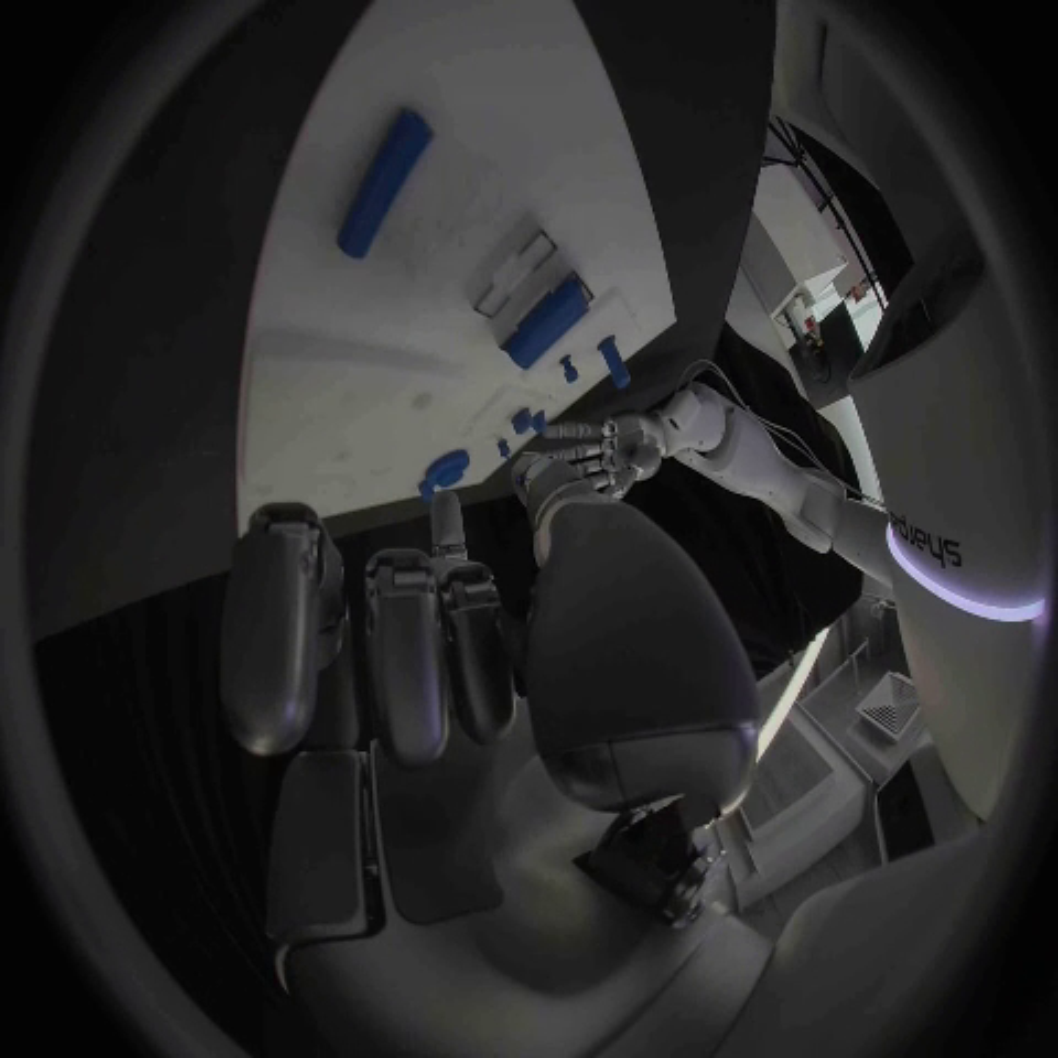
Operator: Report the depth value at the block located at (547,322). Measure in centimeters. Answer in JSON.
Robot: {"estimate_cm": 17.7}
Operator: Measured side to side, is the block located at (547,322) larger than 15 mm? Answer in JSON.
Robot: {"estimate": true}
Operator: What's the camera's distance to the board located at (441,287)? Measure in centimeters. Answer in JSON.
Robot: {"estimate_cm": 14.3}
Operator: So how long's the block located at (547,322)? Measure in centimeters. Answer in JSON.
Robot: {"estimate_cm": 6.1}
